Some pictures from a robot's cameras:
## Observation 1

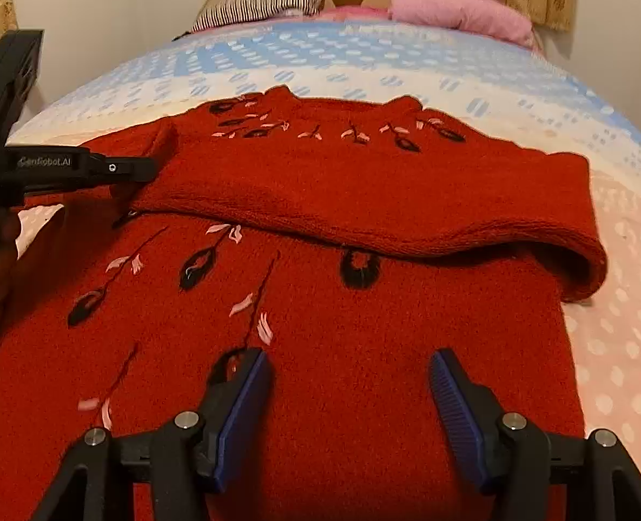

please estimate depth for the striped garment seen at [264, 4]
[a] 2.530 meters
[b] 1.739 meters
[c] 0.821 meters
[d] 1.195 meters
[d]
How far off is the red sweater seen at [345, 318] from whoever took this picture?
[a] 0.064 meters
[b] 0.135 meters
[b]
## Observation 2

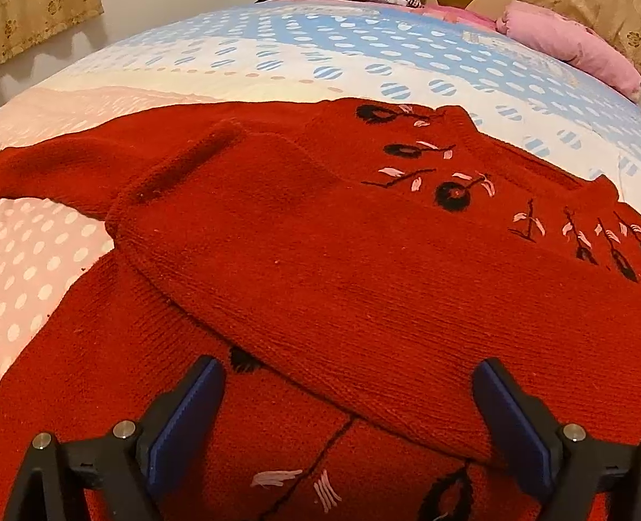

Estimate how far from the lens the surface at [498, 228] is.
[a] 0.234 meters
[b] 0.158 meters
[b]
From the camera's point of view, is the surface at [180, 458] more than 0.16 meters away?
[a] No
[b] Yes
[a]
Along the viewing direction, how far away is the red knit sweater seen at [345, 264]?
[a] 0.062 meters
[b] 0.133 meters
[b]
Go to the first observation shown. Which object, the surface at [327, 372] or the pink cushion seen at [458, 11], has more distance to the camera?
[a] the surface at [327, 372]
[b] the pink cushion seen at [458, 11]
[b]
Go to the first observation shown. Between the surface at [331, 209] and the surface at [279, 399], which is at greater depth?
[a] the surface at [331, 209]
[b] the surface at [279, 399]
[a]
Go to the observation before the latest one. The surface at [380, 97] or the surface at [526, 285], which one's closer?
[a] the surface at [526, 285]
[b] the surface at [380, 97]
[a]
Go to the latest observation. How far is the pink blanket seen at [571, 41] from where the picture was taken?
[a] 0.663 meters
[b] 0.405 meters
[a]
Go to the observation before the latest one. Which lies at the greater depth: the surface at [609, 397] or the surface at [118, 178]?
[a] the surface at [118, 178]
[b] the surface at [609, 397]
[a]
